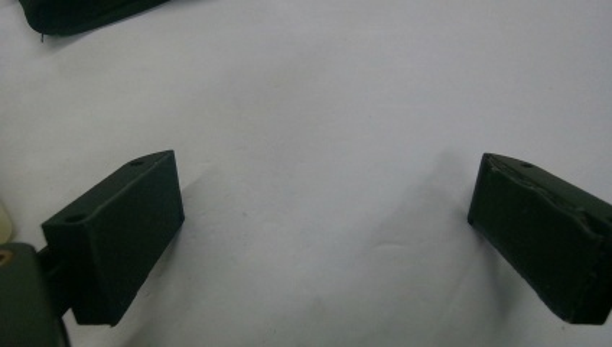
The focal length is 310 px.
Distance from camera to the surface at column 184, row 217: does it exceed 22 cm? Nope
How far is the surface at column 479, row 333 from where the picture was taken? 8.6 cm
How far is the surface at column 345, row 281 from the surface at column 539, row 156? 8.3 cm
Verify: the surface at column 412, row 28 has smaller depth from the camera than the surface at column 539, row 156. Nope
